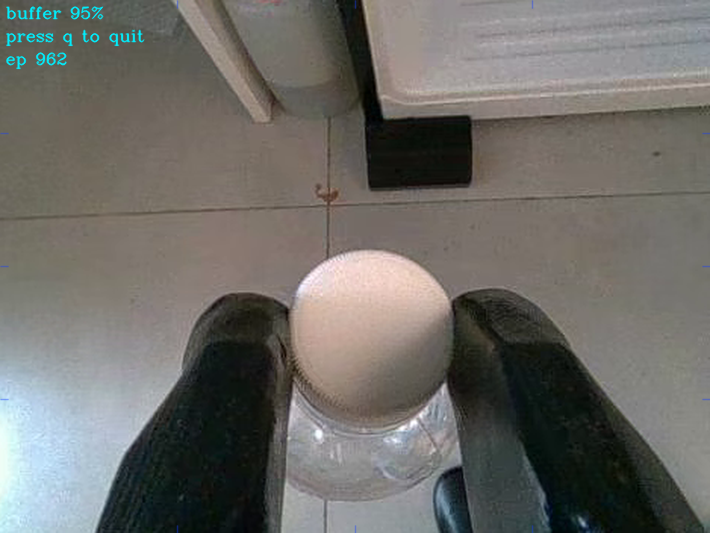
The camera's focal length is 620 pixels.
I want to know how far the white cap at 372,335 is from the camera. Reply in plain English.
9.2 cm, roughly.
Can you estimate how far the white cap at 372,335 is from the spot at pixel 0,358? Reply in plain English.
They're about 75.7 cm apart.
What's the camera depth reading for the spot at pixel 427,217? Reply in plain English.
It's 67.1 cm away.
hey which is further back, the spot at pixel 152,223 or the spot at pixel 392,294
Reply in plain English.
The more distant is the spot at pixel 152,223.
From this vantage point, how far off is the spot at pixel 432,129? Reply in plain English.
It's about 64.6 cm away.
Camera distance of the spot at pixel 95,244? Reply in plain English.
It's about 71.9 cm away.
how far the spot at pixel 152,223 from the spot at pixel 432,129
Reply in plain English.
Straight line: 33.7 cm.
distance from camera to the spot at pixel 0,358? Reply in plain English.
Depth: 71.1 cm.
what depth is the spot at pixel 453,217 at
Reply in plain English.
About 66.8 cm from the camera.
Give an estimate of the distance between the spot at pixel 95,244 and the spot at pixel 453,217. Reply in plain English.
41.6 cm or so.
